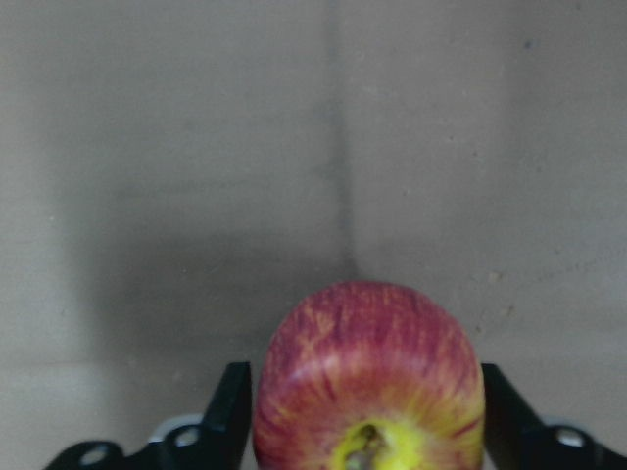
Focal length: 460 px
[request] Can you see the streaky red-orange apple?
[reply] yes
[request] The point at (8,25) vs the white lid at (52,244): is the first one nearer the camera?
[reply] white lid not found
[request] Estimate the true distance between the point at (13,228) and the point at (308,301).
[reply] 117 mm
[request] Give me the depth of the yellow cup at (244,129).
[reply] not in the image
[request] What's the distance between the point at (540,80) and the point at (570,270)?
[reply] 67 mm
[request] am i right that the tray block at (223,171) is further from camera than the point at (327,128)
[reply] not in frame
